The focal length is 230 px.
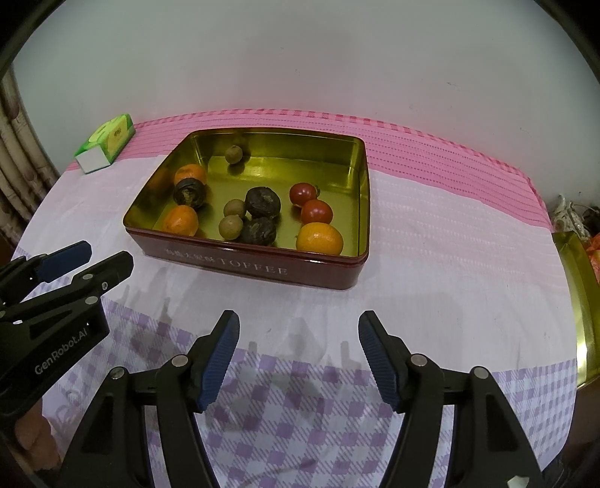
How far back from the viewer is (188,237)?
17.1cm

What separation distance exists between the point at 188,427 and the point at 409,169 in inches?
14.20

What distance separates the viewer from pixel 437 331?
0.179 meters

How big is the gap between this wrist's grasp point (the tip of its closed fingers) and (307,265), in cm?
5.1

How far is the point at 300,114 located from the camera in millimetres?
370

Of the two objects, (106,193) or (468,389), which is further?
(106,193)

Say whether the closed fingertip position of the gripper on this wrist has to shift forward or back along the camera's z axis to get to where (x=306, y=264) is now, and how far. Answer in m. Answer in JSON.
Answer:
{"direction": "forward", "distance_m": 0.042}

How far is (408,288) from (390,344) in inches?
5.46

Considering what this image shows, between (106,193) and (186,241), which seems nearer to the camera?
(186,241)

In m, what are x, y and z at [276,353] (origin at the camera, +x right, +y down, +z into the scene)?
(-0.018, 0.079, 0.174)

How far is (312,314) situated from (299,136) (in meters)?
0.211

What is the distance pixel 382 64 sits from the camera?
0.271 m

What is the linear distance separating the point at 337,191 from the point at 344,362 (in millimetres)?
190

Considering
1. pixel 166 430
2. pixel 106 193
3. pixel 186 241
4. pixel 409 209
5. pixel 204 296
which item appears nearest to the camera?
pixel 166 430

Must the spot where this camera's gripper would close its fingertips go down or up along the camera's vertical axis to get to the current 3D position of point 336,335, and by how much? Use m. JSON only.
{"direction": "down", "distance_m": 0.030}

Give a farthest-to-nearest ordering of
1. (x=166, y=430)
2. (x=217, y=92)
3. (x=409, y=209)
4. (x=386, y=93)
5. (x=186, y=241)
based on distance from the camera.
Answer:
(x=217, y=92), (x=386, y=93), (x=409, y=209), (x=186, y=241), (x=166, y=430)

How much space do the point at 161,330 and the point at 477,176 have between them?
0.502 metres

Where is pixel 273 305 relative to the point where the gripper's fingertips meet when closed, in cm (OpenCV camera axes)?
(-2.3, 0.7, 6.6)

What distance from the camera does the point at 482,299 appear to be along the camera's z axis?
19.2cm

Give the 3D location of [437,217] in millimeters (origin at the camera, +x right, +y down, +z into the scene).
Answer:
(172, -46, 250)

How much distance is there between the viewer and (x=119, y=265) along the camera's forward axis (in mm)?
121

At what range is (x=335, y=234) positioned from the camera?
19.6 centimetres

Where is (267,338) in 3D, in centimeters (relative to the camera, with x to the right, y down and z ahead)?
(-2.6, 6.8, 18.0)

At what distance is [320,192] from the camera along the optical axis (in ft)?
0.845

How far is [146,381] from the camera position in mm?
62

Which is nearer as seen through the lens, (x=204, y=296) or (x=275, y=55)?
(x=204, y=296)

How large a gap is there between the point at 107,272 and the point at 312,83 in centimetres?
41.2
